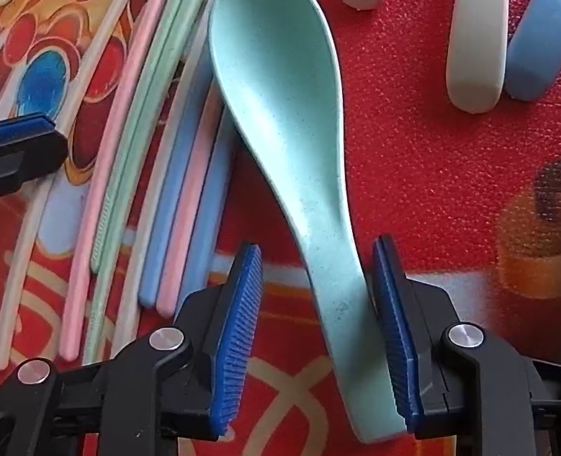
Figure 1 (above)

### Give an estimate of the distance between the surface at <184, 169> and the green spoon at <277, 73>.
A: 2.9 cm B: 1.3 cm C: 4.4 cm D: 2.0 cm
C: 4.4 cm

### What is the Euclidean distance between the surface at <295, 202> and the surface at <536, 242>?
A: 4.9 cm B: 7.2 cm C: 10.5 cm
B: 7.2 cm

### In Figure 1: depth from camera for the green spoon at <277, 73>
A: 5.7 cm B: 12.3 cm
B: 12.3 cm

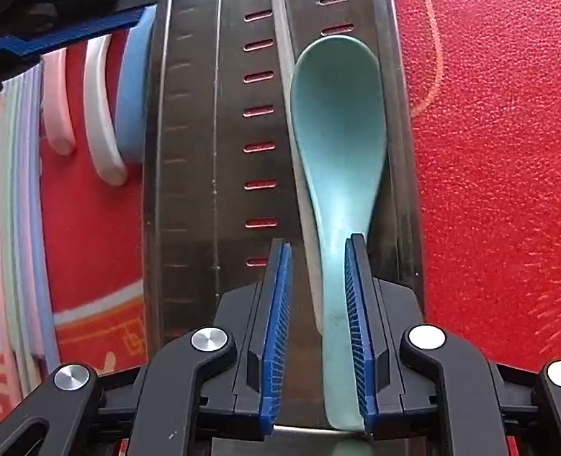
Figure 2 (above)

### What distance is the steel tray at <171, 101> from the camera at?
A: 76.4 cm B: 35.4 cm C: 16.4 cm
C: 16.4 cm

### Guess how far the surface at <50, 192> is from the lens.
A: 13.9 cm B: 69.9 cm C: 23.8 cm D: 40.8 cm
C: 23.8 cm

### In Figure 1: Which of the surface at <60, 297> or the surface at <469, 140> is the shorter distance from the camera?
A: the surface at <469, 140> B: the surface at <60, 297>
A: the surface at <469, 140>

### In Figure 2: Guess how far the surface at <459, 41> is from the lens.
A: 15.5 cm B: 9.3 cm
A: 15.5 cm

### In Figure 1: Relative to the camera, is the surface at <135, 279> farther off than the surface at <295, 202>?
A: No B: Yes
B: Yes

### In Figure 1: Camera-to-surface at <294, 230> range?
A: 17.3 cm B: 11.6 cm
B: 11.6 cm

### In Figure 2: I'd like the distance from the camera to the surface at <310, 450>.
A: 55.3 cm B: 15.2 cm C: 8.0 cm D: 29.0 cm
B: 15.2 cm

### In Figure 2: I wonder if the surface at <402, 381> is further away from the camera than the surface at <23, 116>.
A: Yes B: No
B: No

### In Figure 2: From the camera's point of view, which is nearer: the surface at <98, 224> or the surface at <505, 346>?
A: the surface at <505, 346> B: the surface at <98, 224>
A: the surface at <505, 346>

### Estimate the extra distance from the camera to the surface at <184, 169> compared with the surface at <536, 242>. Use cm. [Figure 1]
2.7 cm.

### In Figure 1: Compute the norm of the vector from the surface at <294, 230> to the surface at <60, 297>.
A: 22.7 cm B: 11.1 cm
B: 11.1 cm

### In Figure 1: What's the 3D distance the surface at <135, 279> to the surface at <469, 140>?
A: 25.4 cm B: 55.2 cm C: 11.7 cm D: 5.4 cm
C: 11.7 cm

